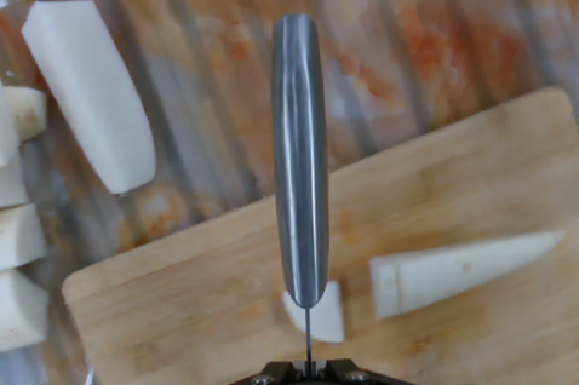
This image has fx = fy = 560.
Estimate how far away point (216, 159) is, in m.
0.374
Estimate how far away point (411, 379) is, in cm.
35.2
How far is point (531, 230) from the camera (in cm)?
34.6
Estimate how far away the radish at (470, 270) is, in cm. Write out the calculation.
Physical span: about 10.3 cm
Edges: (372, 288), (533, 260)
Span in pixels = sqrt((533 - 372)^2 + (288 - 260)^2) = 163 px
Distance = focal length * physical span / span in pixels = 560 * 10.3 / 163 = 35.4 cm
